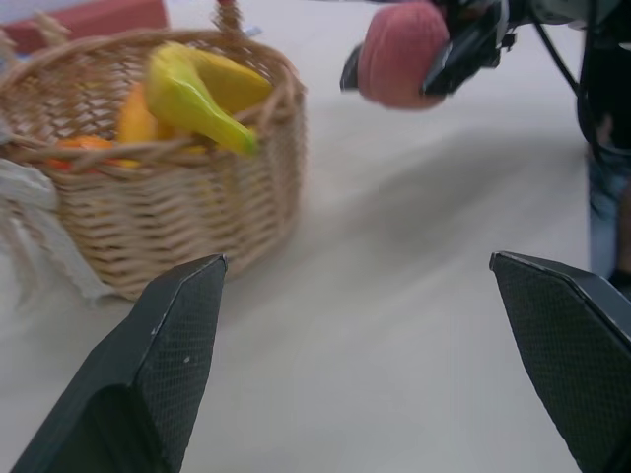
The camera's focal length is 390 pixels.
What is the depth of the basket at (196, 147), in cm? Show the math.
Actual size ~ 13.3 cm
Edges: (53, 186), (304, 118)
Size in pixels = sqrt((304 - 53)**2 + (186 - 118)**2) = 260 px
Distance = focal length * actual size / size in pixels = 390 * 13.3 / 260 = 19.9 cm
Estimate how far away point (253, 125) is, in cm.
19.7
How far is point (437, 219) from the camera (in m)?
0.292
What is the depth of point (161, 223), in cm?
18.4
